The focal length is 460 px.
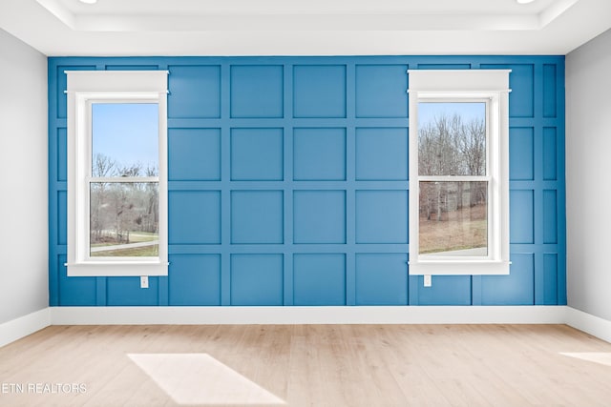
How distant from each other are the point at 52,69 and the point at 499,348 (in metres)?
4.80

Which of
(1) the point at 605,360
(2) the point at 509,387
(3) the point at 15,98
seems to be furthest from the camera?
(3) the point at 15,98

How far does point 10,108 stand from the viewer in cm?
393

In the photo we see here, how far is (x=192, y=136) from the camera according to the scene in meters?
4.45

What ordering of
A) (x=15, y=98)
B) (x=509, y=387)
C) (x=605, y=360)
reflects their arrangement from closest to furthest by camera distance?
(x=509, y=387) < (x=605, y=360) < (x=15, y=98)

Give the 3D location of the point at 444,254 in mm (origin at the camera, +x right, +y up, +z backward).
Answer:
(1393, -507, -4586)

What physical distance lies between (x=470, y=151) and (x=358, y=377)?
2.66m

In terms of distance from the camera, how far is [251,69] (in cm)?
445

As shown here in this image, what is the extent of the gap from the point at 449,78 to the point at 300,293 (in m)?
2.54

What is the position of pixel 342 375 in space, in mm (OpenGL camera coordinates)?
(246, -1151, -3062)

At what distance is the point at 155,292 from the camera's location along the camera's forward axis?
445cm

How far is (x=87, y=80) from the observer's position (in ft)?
14.5

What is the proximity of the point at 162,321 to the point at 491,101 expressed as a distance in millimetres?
3891

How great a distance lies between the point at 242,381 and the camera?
2.95 m

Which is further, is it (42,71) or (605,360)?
(42,71)

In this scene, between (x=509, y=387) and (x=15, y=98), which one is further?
(x=15, y=98)

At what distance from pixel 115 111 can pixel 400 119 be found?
9.31 ft

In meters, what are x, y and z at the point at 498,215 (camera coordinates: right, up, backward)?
(1.87, -0.12, -4.43)

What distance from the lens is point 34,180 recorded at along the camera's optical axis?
4250 mm

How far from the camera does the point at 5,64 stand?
385cm

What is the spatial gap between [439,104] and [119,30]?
304 cm

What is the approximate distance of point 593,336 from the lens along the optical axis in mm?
4004
